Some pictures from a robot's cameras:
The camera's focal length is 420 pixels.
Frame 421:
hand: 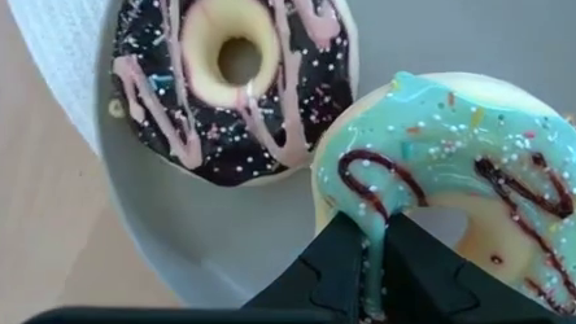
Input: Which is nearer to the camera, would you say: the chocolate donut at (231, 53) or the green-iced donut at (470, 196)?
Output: The green-iced donut
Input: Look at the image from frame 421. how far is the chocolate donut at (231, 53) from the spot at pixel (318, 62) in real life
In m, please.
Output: 0.034 m
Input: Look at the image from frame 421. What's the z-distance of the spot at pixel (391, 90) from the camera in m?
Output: 0.095 m
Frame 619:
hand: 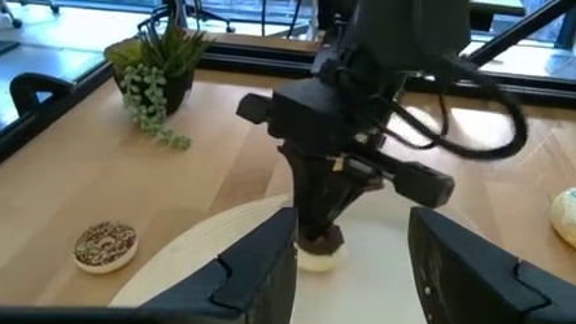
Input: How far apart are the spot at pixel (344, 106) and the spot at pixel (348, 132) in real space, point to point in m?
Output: 0.017 m
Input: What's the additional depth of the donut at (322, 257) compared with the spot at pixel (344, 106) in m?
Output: 0.083 m
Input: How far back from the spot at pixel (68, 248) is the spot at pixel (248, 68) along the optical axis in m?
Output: 0.304 m
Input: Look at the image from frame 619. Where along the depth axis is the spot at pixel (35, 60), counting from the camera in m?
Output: 3.010 m
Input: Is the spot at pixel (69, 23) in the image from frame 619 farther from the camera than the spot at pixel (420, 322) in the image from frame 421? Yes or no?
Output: Yes
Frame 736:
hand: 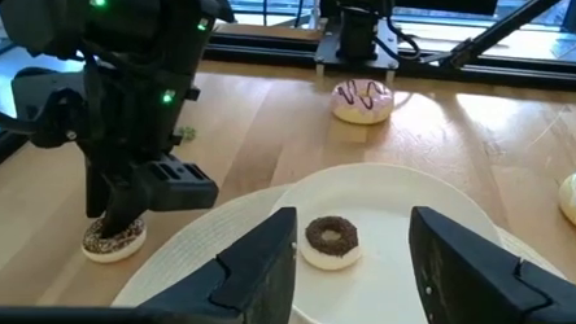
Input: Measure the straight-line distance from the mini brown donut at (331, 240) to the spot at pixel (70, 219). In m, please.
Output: 0.239 m
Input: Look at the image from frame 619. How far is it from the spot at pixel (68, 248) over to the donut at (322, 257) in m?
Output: 0.218 m
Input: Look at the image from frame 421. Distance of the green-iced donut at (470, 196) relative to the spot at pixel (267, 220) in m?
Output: 0.074 m
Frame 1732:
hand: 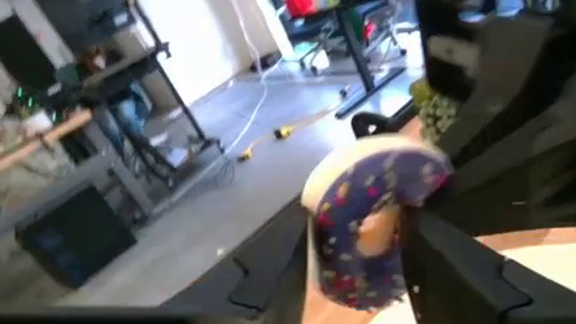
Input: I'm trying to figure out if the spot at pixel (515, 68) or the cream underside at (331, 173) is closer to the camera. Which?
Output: The cream underside at (331, 173)
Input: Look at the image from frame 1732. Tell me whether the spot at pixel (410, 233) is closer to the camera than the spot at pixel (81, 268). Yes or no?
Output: Yes
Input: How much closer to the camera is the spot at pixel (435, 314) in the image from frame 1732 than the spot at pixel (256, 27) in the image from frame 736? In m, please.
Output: 0.686 m
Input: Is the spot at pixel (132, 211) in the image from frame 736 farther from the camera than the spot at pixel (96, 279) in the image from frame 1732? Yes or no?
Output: No
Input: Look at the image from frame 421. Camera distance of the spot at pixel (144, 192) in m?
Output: 0.139 m
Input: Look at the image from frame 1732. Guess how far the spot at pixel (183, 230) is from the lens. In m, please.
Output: 2.593 m
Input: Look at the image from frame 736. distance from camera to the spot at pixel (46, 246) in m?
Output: 0.371 m
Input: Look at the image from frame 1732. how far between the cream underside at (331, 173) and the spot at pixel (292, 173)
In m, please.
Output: 2.588 m
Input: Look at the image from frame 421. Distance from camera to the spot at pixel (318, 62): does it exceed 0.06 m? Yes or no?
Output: Yes
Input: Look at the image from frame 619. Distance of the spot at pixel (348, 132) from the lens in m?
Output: 0.263 m
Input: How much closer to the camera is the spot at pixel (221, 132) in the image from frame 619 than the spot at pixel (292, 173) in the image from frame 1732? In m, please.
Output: 2.157 m
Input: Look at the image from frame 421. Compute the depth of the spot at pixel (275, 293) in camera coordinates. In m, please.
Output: 0.063 m
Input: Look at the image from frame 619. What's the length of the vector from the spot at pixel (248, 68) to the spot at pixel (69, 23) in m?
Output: 3.559 m
